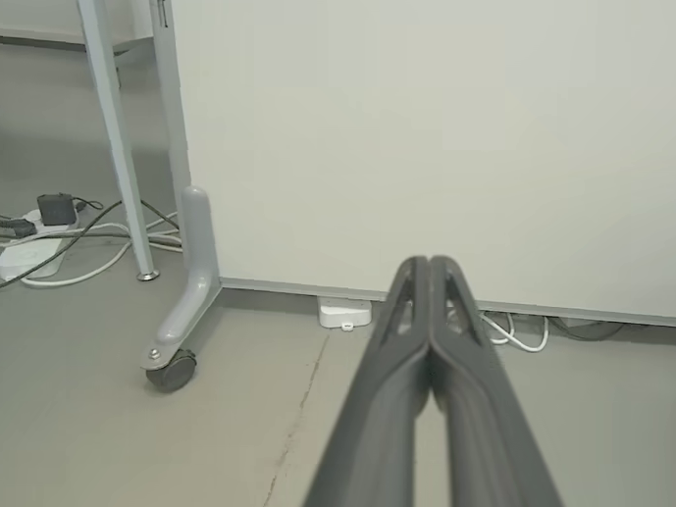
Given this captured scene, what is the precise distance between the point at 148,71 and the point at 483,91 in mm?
2402

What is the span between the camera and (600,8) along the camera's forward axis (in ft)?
1.822

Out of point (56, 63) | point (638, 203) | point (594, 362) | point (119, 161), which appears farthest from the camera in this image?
point (56, 63)

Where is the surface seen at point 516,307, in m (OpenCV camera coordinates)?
(0.313, 0.096, 0.811)

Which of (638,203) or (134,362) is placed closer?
(638,203)

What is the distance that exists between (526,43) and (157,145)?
4.731ft

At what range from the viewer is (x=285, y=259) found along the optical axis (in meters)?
0.850

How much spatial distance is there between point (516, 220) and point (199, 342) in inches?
22.06

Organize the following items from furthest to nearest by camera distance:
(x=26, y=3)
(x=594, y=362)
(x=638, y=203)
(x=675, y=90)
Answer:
(x=26, y=3), (x=594, y=362), (x=638, y=203), (x=675, y=90)

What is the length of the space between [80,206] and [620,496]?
1.250 metres

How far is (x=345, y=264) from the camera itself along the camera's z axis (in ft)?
2.730

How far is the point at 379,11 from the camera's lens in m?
0.621

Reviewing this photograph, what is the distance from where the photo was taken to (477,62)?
62.4 centimetres

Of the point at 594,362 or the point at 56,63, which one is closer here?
the point at 594,362

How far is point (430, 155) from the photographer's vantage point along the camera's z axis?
0.705 meters

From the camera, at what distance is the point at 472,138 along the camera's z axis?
0.679 m

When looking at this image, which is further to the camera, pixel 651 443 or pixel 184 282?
pixel 184 282

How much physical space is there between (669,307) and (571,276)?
0.196 meters

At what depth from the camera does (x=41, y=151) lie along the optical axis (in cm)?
166.0

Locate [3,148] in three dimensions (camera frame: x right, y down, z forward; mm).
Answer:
(-1016, -327, 1682)

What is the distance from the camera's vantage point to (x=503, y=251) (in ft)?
2.501

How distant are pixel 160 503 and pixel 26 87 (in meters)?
2.223

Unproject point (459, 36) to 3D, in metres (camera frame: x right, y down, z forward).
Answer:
(0.160, -0.291, 0.614)
